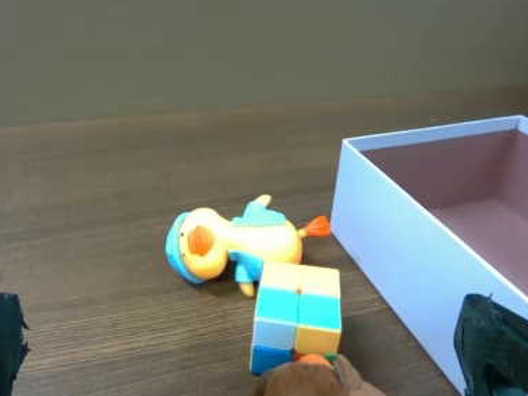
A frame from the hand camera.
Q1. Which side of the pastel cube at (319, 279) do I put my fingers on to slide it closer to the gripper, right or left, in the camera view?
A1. Right

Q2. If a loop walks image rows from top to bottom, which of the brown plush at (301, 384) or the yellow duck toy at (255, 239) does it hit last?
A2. The brown plush

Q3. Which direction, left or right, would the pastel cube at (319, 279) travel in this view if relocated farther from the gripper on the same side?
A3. Right

